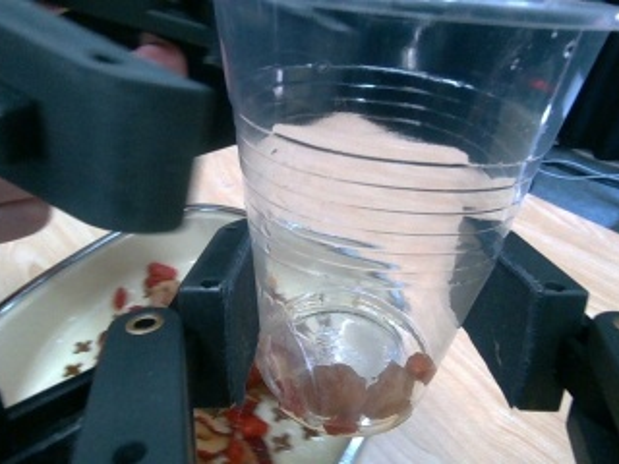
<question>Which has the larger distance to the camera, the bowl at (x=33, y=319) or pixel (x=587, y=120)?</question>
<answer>pixel (x=587, y=120)</answer>
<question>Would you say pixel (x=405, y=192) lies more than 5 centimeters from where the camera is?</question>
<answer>yep</answer>
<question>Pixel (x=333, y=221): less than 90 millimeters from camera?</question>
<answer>yep</answer>
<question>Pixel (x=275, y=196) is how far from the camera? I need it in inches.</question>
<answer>2.7 inches</answer>
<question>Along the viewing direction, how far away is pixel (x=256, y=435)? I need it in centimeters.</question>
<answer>14.7 centimeters</answer>
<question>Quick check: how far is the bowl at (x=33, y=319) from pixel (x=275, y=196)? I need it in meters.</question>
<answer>0.153 meters</answer>
